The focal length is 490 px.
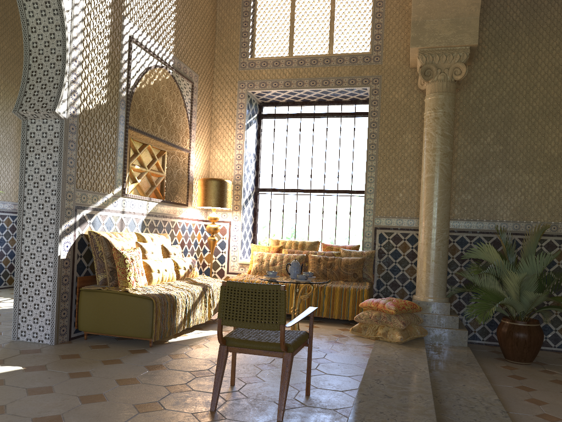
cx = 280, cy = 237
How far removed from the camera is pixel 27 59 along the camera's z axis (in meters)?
6.76

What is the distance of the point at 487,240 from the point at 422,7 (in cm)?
470

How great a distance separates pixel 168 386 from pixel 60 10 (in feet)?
16.8

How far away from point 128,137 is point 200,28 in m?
3.69

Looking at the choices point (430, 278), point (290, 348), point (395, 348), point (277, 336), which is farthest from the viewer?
point (430, 278)

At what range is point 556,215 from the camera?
31.5ft

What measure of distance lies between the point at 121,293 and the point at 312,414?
3.52 metres

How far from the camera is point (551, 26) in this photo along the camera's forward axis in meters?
9.65

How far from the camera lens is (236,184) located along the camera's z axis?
37.1 ft

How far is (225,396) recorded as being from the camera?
16.1ft

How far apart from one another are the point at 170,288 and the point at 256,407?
3458mm

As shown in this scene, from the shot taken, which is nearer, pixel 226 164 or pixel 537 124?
pixel 537 124

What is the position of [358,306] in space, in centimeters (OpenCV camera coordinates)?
(148, 131, 925)

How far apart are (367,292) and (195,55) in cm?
621

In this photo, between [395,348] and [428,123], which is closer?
[395,348]

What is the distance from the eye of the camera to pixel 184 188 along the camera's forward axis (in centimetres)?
1037

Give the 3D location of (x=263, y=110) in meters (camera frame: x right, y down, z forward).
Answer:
(-0.45, -3.21, 12.24)

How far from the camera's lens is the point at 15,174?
1234 centimetres

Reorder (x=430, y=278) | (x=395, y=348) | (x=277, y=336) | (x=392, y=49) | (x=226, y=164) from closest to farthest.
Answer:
(x=277, y=336) → (x=395, y=348) → (x=430, y=278) → (x=392, y=49) → (x=226, y=164)

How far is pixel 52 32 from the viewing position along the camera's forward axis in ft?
21.8

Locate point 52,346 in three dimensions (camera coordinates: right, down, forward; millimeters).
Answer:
(-3104, 1468, 6598)

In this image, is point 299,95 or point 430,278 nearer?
point 430,278

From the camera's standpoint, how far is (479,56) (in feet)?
32.8
